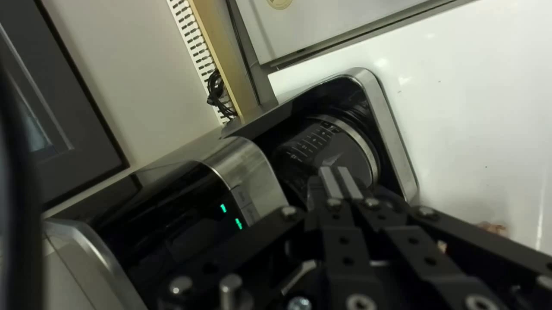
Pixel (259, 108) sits 479 mm from the camera.
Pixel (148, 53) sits 530 mm from the camera.
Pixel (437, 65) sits 354 mm from the camera.
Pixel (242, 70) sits 560 mm from the camera.
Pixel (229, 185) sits 224 mm from the camera.
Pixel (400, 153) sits 394 mm from the camera.
